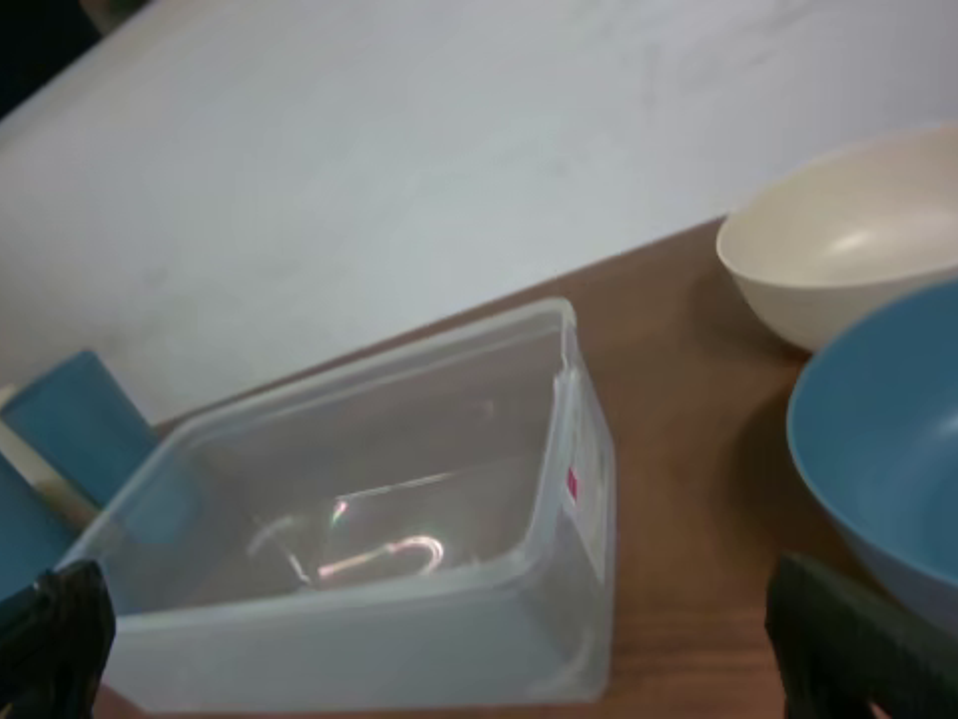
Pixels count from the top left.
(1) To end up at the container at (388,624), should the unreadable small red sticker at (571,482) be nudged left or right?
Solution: left
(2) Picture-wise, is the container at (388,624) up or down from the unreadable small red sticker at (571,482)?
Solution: down
